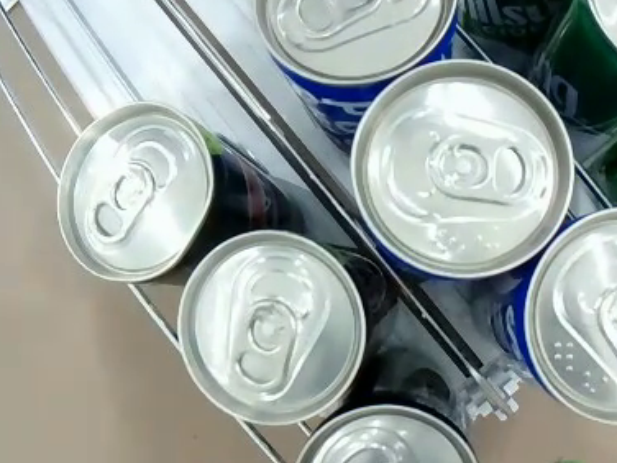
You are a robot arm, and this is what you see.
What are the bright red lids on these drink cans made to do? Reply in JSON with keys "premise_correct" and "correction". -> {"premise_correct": false, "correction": "The can lids are silver, not bright red."}
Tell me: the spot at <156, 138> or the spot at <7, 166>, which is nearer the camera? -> The spot at <156, 138>
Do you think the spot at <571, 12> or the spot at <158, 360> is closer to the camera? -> The spot at <571, 12>
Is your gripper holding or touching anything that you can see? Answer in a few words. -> Nothing that I can see
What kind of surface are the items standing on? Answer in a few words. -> A rack with metal rails
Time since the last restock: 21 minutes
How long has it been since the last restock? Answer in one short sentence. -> It has been 21 minutes since the last restock.
